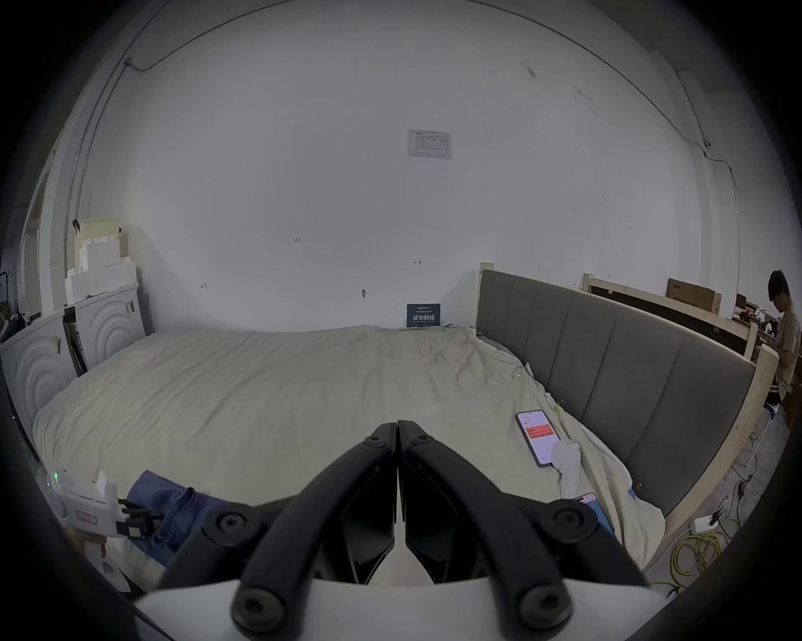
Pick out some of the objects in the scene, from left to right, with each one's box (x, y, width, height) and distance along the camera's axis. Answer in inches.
- dark blue sign: [406, 304, 34, 24]; 49.0 in
- white paper notice: [408, 129, 44, 30]; 38.8 in
- smartphone: [516, 411, 43, 56]; 16.8 in

